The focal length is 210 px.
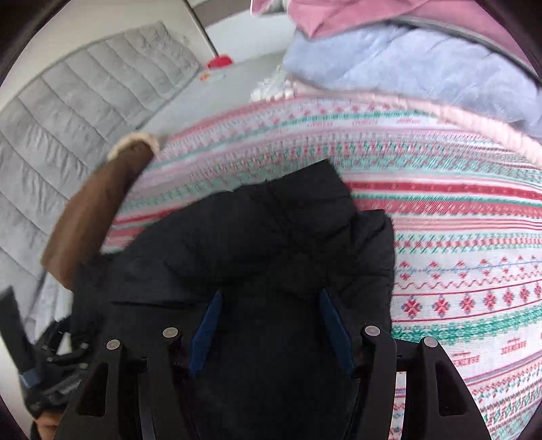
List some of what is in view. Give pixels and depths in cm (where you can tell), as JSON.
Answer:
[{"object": "jacket", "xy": [257, 237], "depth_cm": 15.5}, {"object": "patterned blanket", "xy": [457, 271]}]

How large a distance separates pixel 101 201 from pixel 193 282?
0.379 meters

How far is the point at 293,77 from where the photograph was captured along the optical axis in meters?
0.328

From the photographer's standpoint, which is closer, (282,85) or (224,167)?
(224,167)

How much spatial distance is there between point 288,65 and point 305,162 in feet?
0.654

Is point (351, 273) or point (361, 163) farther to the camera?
point (361, 163)

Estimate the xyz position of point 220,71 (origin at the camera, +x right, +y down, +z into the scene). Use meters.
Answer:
(-0.295, -0.944, 0.902)

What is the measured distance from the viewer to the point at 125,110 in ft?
2.044

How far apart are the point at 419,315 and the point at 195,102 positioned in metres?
0.867

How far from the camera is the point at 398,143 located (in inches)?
8.45

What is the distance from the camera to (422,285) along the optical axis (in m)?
0.133

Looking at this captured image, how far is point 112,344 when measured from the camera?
5.9 centimetres

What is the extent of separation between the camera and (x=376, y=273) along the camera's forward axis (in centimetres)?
13.8

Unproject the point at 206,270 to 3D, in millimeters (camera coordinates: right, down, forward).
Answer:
(-48, 25, 149)

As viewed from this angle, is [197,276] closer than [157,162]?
Yes

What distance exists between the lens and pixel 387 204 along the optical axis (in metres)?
0.180

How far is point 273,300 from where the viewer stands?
0.138 meters

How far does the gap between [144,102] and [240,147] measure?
82.5 cm
